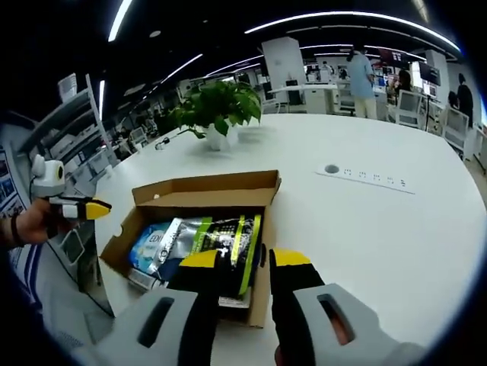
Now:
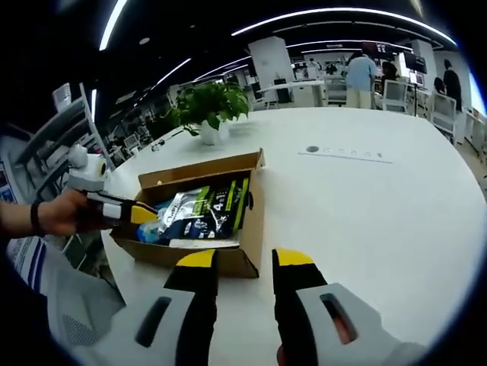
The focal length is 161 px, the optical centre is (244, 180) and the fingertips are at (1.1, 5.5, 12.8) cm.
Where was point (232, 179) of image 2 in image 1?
[240, 213]
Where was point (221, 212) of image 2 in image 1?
[227, 260]
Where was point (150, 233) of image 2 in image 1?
[144, 260]
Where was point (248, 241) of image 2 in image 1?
[258, 304]
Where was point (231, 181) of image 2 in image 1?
[239, 215]
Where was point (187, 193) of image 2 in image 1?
[186, 221]
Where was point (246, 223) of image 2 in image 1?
[257, 283]
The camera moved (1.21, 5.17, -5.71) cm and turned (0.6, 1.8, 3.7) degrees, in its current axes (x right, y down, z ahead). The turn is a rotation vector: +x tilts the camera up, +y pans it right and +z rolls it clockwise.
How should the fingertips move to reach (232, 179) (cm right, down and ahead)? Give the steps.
Match in image 1: (240, 213)
Lens distortion: small
With the camera's turn undone = (240, 213) rotated by (-0.6, -1.8, -3.7) degrees = (237, 215)
Disparity in y = 215 - 179 = 36 px
Pixels from centre = 215 - 180 = 35 px
Depth = (focal length * move down - pixels from centre * move ahead) / disparity = (161 * 5.17 - 35 * (-5.71)) / 36 = (832.37 - (-199.85)) / 36 = 1032.22 / 36 = 28.7 cm
Right of the camera = (x - centre x) * depth / focal length = (232 - 244) * 28.7 / 161 = -2.1 cm
Down from the camera = (y - centre y) * depth / focal length = (179 - 180) * 28.7 / 161 = -0.2 cm
From the fingertips = (right, down, depth) - fingertips = (-2.1, -0.2, 28.7) - (1.1, 5.5, 12.8) = (-3.2, -5.7, 15.9) cm
Between the fingers? no
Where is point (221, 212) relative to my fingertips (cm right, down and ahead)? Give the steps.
Match in image 1: (227, 260)
Lens distortion: too large to triangulate
Estimated depth ~ 23.0 cm
Right of the camera = (x - centre x) * depth / focal length = (221 - 244) * 23.0 / 161 = -3.3 cm
Down from the camera = (y - centre y) * depth / focal length = (212 - 180) * 23.0 / 161 = 4.6 cm
From the fingertips = (right, down, depth) - fingertips = (-3.3, 4.6, 23.0) - (1.1, 5.5, 12.8) = (-4.4, -0.9, 10.2) cm
Between the fingers? no
